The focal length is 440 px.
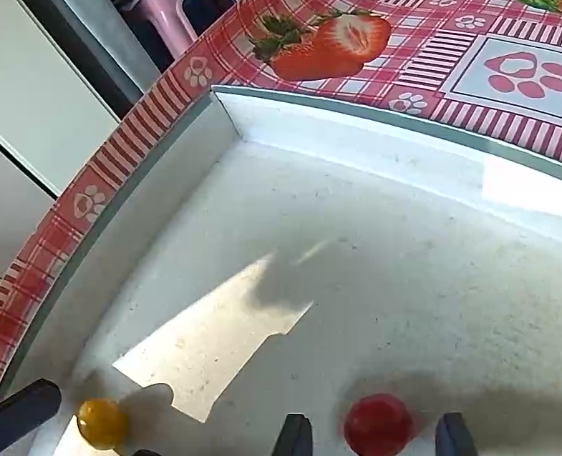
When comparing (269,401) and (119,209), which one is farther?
(119,209)

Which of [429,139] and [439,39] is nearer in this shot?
[429,139]

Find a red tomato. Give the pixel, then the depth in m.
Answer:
(377, 425), 0.111 m

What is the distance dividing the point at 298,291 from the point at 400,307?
4.0cm

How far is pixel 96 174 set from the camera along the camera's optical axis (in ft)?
0.706

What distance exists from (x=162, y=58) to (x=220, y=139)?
1.187 metres

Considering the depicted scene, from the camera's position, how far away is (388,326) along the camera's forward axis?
0.472 ft

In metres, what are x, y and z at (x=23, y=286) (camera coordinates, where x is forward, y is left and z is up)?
(0.196, 0.132, -0.022)

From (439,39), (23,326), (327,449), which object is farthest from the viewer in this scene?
(439,39)

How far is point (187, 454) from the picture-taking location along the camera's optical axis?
145 millimetres

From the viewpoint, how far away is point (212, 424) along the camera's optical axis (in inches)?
5.84

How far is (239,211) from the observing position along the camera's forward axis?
20.5 cm

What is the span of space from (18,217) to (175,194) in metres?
1.171

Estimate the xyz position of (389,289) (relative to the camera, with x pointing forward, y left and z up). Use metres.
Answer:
(0.152, -0.039, -0.021)

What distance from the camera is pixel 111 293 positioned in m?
0.208

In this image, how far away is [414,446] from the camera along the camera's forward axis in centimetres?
11.7

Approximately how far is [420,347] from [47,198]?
129.9 cm

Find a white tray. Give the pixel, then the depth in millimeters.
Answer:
[453,143], 145 millimeters

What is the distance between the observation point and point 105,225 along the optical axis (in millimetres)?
197
